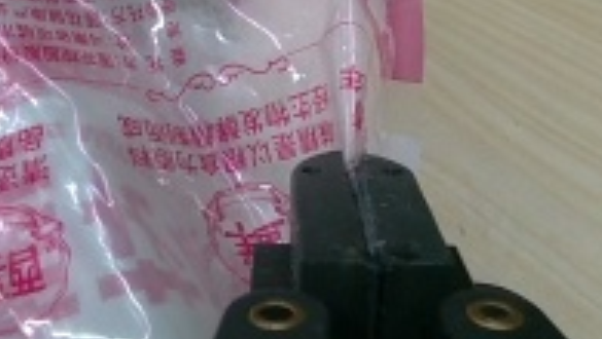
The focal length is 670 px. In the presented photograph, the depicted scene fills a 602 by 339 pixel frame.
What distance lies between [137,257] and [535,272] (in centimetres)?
16.1

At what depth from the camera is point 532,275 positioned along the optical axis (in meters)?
0.233

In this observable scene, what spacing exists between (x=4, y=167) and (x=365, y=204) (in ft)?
0.220

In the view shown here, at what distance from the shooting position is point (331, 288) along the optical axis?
0.080 meters

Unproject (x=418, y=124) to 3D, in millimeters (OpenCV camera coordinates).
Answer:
(49, -19, 282)

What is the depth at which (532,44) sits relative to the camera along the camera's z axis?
29.5cm

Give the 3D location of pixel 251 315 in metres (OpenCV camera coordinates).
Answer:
(-0.005, 0.016, 0.073)

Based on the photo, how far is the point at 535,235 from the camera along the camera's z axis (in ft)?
0.794

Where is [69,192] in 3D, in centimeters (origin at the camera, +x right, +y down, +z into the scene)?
(-4.1, 0.4, 11.9)

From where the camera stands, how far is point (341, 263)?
8.0cm

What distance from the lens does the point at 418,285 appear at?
0.260 feet

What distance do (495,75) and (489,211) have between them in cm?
6.9

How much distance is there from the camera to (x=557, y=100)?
0.275 meters

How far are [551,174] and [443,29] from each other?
9.1 centimetres

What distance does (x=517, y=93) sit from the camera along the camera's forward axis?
0.281 metres

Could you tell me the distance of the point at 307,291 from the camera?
0.261ft
